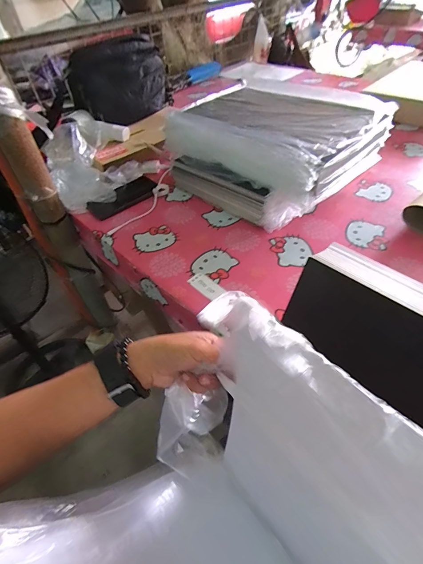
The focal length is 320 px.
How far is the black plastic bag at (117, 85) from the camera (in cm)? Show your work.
Opposite edges: (67, 79), (166, 79)
Actual size: about 25.7 cm
Size in pixels = 166 - 67 = 99 px
Depth = focal length * actual size / size in pixels = 320 * 25.7 / 99 = 83.1 cm
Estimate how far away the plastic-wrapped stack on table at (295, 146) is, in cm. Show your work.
Opposite edges: (166, 114), (361, 174)
Actual size: about 45.6 cm
Size in pixels = sqrt((361 - 166)^2 + (174 - 114)^2) = 204 px
Depth = focal length * actual size / size in pixels = 320 * 45.6 / 204 = 71.5 cm
